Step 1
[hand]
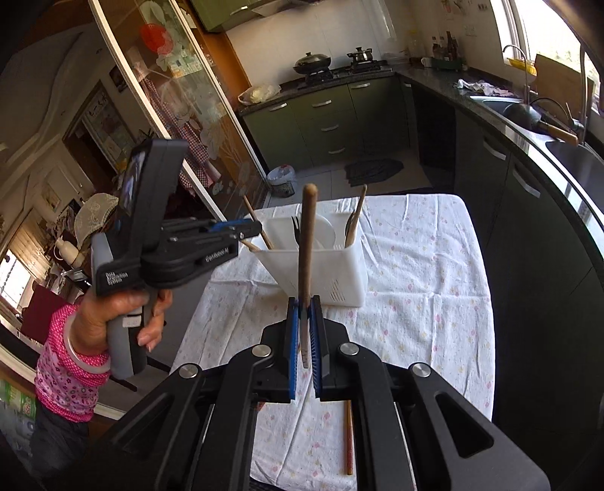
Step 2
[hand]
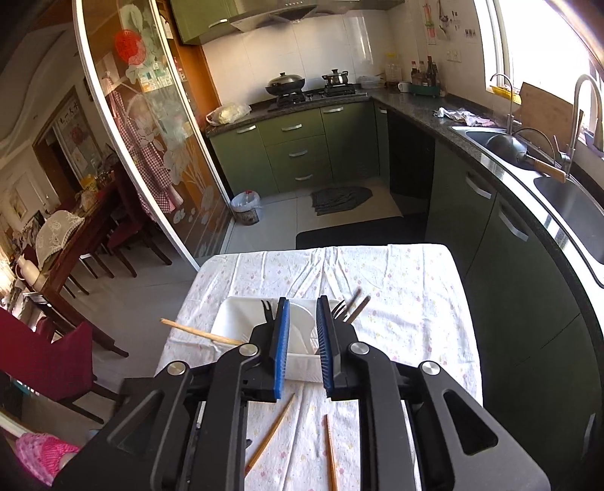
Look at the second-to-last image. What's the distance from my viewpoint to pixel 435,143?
1.08 m.
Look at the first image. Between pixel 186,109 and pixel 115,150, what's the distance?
2.58 m.
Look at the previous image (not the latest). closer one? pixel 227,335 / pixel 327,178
Pixel 227,335.
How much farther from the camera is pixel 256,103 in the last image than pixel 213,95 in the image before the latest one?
0.51 m.
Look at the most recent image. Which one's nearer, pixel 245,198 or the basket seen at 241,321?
The basket seen at 241,321.
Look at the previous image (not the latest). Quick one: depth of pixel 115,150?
2.43 m.
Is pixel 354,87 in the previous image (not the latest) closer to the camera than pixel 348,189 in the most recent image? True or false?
True.
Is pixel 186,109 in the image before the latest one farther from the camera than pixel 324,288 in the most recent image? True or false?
True.
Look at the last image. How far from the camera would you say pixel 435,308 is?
0.35 m.
